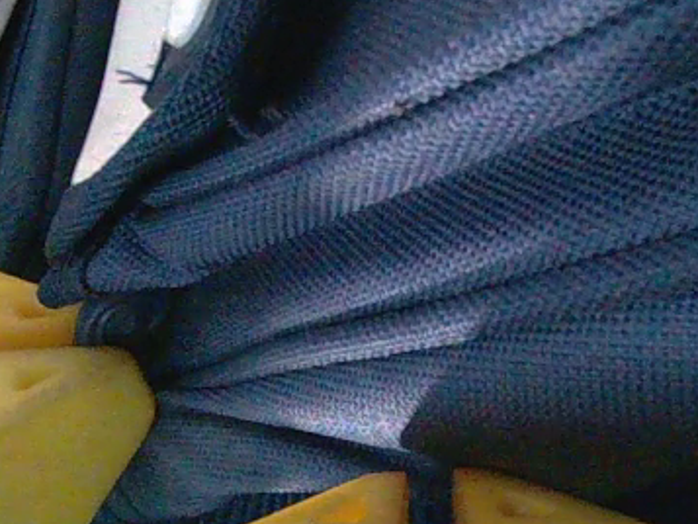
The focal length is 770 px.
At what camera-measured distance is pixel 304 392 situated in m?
0.098

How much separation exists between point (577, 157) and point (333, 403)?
44mm

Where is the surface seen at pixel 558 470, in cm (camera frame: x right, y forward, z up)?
(2.1, 7.6, -2.1)

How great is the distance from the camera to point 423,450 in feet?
0.284

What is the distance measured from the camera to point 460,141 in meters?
0.069

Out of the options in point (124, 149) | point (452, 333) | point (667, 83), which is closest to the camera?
point (667, 83)

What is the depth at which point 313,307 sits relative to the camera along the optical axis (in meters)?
0.092

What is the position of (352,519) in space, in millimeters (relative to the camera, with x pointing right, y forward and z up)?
(1, 80, -26)

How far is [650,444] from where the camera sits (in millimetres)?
68

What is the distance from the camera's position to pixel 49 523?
10.6 centimetres

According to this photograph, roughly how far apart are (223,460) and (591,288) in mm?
65

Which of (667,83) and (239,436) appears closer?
(667,83)

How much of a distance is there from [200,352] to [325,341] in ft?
0.089

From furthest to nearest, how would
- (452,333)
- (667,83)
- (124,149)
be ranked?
(124,149) → (452,333) → (667,83)

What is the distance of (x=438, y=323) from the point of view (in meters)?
0.081

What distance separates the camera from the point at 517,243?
72 millimetres

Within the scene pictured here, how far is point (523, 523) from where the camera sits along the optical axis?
0.248 ft

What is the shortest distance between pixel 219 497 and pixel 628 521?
0.063 meters

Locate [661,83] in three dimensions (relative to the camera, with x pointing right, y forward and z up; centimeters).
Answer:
(2.5, 5.8, 1.4)

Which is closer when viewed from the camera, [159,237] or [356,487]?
[356,487]

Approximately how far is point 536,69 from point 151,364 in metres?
0.084

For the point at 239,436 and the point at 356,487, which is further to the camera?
the point at 239,436
